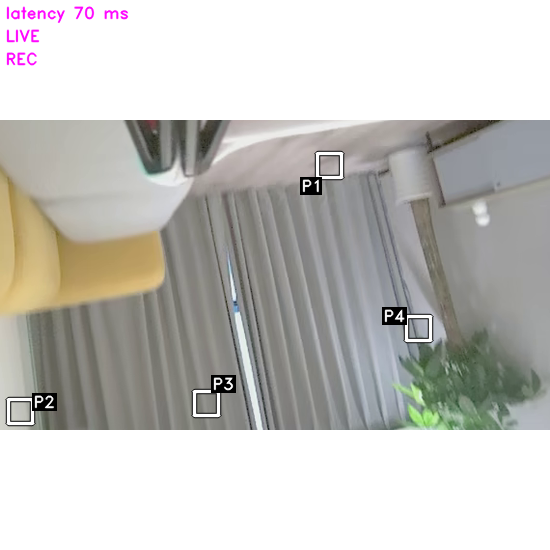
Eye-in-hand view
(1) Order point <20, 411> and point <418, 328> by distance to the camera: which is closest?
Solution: point <20, 411>
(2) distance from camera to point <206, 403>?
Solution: about 3.67 meters
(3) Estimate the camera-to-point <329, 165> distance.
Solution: about 3.49 meters
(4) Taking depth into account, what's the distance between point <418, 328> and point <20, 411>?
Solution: about 3.01 meters
